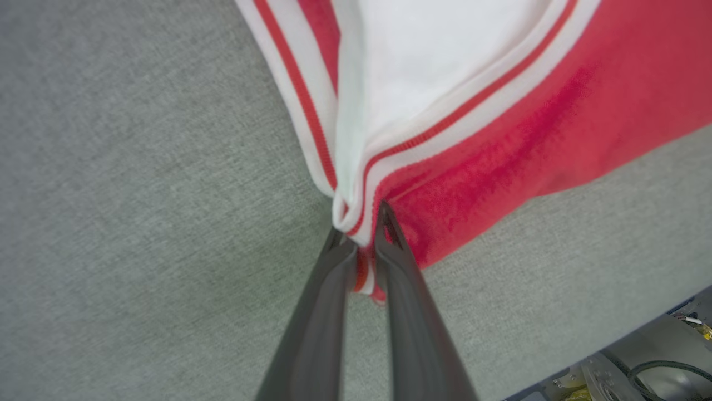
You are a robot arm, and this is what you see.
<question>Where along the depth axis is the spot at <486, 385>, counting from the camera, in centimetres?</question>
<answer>14.4 centimetres.</answer>
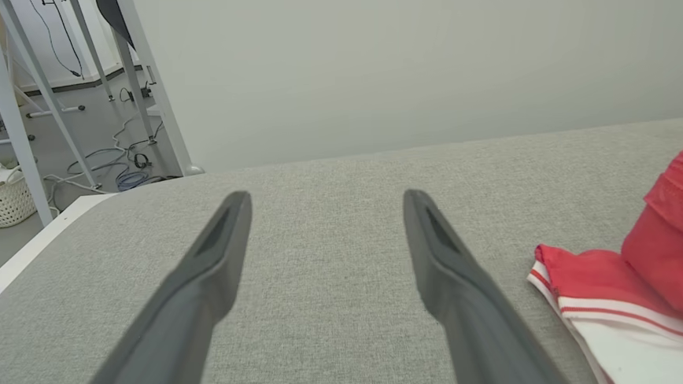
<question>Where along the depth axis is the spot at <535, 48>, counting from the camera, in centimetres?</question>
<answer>61.7 centimetres.</answer>
